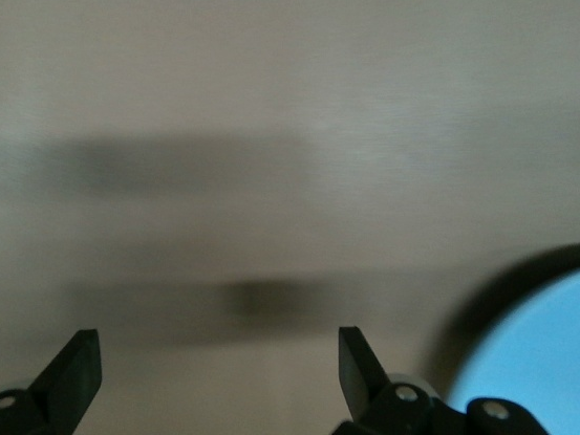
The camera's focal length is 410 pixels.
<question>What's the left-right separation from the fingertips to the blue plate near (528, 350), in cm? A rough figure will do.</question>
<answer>15 centimetres to the right</answer>
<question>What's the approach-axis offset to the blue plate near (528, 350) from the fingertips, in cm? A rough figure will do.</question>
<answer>3 centimetres</answer>
